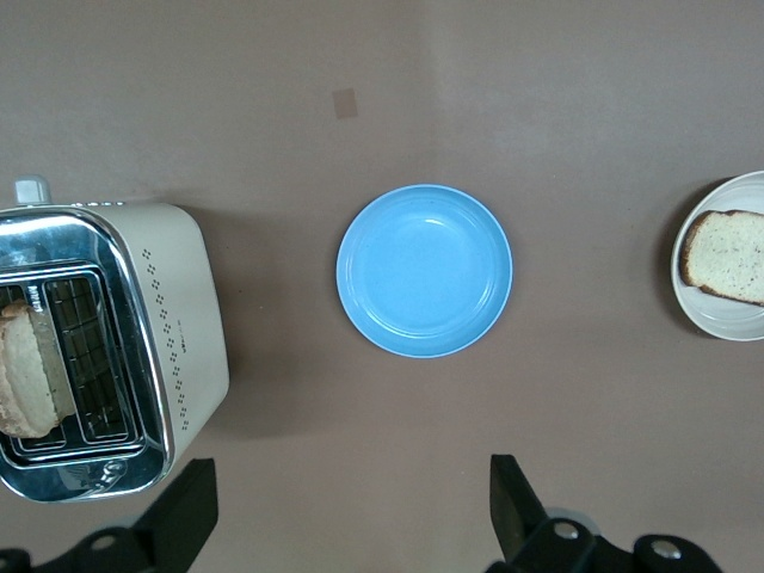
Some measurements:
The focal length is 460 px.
### Is a left pan the correct fix for the toaster being off-centre?
yes

### Where would you grab the toaster, its right or left side, to pull it out toward the nearest side edge of the image?
left

